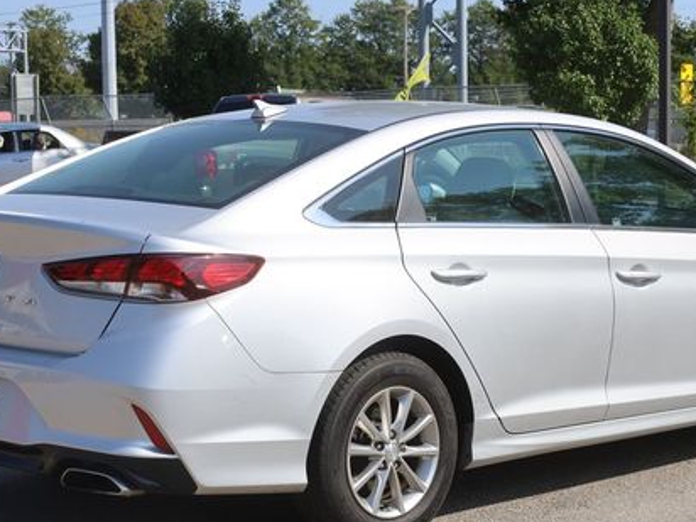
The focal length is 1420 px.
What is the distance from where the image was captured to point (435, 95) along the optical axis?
41.3 m

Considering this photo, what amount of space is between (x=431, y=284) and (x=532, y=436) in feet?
2.77

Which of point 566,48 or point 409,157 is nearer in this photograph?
point 409,157

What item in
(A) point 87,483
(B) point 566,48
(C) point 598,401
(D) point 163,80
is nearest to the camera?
(A) point 87,483

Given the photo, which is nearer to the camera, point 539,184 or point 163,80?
point 539,184

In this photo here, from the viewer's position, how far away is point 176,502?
6.01 m

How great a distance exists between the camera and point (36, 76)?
47190 mm

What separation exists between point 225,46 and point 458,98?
9604mm

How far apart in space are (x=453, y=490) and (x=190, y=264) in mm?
2016

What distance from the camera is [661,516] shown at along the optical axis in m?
5.75

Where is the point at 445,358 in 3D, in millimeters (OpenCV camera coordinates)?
(373, 376, 5451)

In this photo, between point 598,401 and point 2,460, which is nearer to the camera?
point 2,460

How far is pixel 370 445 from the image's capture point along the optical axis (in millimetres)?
5234

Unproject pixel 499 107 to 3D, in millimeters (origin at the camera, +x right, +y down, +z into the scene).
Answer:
(668, -678, 6295)

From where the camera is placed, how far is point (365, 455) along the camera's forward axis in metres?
5.21

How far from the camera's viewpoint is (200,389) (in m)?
4.77

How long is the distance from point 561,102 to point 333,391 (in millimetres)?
17418

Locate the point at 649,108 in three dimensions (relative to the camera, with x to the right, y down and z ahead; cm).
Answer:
(592, -299, 2795)

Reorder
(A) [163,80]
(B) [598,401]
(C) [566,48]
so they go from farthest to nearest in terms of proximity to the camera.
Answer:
1. (A) [163,80]
2. (C) [566,48]
3. (B) [598,401]

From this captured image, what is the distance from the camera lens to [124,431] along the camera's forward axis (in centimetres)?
476

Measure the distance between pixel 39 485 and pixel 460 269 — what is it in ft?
7.11

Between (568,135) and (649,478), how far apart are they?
5.25 ft

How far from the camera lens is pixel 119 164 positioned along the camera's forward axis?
5888 mm
